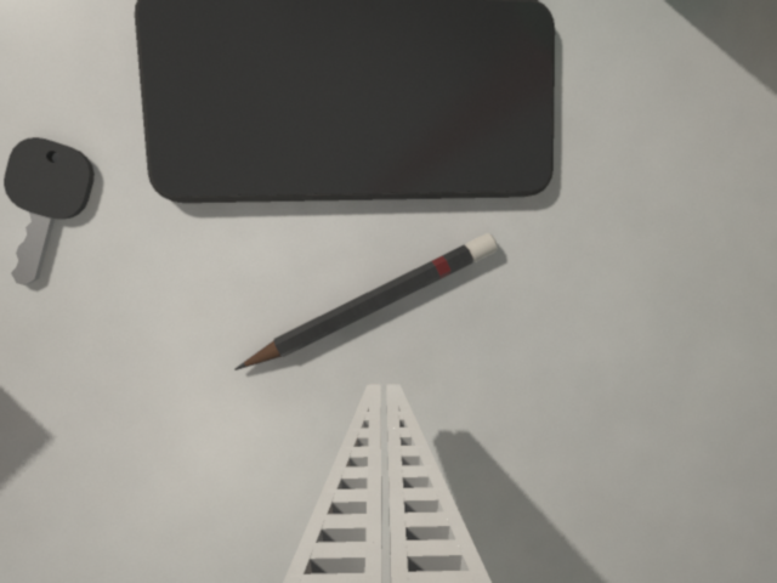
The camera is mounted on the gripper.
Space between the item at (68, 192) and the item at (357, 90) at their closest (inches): 0.8
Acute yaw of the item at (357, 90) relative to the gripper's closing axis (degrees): 1
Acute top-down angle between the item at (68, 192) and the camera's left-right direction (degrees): 72
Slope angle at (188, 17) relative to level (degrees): 0
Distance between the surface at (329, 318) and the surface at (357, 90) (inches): 3.3
